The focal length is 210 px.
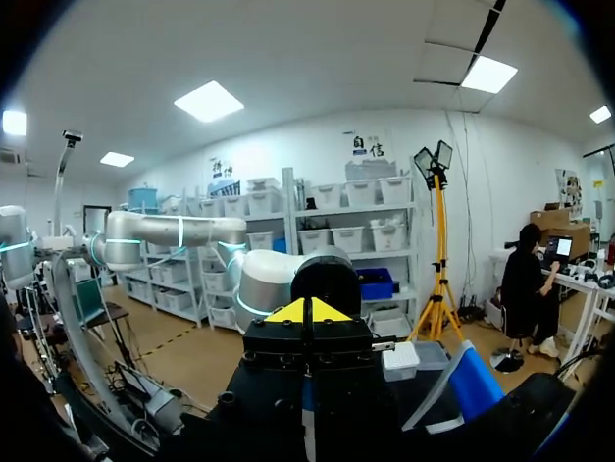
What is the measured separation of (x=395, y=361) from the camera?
477 mm

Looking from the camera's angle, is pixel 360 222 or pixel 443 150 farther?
pixel 360 222

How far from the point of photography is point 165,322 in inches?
87.73

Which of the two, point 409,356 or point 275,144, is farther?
point 275,144

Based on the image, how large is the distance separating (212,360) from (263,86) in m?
2.751

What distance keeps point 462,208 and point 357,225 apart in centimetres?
133.9

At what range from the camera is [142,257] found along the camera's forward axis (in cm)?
290.8

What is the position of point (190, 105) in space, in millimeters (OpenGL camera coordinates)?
(-1266, 1341, -1668)

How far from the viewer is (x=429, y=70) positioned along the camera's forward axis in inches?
50.32

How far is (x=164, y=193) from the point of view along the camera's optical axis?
3065 millimetres

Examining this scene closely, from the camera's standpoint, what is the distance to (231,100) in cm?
177.3

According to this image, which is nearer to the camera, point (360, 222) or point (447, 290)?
point (447, 290)

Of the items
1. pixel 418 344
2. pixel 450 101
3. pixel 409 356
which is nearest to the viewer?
pixel 409 356

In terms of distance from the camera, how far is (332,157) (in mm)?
2329

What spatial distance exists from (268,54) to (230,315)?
262.6 centimetres

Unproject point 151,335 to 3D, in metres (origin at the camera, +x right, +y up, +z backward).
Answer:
(-1.951, -1.333, -1.791)

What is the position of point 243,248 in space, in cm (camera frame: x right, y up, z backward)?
(-21.0, -5.9, -66.1)

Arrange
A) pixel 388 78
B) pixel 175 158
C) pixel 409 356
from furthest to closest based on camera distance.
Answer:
pixel 175 158
pixel 388 78
pixel 409 356

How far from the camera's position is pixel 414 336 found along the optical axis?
160.2 cm

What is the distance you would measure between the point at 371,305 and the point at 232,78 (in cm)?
267.7

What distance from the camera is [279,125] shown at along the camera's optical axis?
2.482 meters

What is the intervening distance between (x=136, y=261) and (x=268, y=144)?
2.402 metres

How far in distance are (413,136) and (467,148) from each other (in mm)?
776
